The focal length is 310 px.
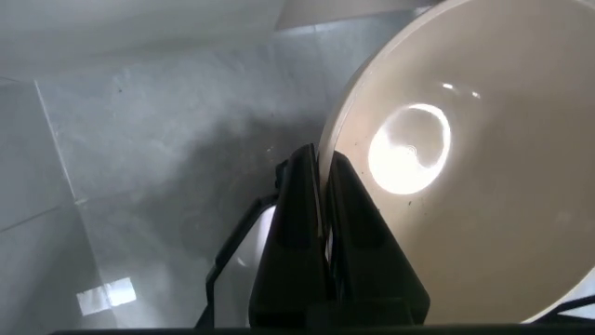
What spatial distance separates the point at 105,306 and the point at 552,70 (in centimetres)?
82.3

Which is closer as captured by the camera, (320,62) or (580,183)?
(580,183)

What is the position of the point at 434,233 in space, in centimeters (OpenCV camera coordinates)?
(7.6, 3.4, 16.5)

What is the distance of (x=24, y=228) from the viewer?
47.8 cm

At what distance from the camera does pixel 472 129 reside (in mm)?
162

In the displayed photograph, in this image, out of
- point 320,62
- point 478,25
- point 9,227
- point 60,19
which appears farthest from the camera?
point 320,62

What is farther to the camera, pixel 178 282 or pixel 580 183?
pixel 178 282

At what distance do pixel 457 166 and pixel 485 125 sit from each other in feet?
0.083

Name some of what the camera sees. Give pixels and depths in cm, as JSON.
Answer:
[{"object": "bowl", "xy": [465, 167], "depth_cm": 16.6}]

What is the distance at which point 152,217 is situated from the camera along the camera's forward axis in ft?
2.128

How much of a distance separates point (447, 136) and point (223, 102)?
0.539 meters

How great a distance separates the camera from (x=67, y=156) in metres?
0.588

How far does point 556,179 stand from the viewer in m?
0.145

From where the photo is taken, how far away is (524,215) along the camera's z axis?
0.154 m

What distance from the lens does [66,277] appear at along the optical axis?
1.860ft

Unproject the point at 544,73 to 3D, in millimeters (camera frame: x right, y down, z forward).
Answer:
(112, -44, 135)

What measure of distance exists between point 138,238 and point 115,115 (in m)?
0.263

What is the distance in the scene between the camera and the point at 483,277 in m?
0.151
